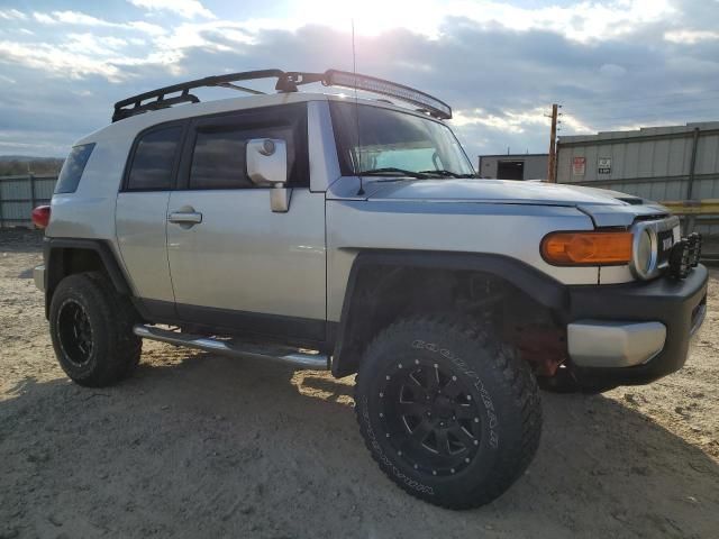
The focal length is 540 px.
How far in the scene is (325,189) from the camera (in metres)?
2.98

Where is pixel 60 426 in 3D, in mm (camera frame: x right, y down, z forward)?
(-1992, 1043, 3617)

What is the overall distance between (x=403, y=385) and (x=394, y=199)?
3.12 feet

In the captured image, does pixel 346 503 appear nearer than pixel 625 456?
Yes

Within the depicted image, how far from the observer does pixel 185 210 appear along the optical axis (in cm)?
351

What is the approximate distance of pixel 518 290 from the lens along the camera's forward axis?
8.85 ft

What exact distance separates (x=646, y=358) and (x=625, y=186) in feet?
43.7

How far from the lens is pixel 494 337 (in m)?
2.57

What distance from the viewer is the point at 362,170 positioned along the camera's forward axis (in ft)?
10.2

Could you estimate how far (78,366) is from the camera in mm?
4266

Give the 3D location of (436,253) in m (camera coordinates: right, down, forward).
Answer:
(0.37, -0.08, 2.61)

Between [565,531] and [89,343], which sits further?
[89,343]

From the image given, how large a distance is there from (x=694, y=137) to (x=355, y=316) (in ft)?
43.8

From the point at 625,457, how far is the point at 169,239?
3.17 metres

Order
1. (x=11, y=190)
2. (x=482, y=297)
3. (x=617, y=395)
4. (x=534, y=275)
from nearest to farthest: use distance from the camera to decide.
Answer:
(x=534, y=275)
(x=482, y=297)
(x=617, y=395)
(x=11, y=190)

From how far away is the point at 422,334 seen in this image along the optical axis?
2641mm

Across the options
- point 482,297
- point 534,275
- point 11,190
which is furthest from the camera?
point 11,190

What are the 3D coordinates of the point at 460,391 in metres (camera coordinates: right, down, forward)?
(0.48, 0.58, 2.59)

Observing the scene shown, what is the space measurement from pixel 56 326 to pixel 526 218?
3.83 m

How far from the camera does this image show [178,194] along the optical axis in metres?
3.64

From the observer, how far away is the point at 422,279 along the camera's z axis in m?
2.91

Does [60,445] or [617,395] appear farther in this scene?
[617,395]

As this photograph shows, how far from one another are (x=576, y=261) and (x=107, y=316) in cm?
338
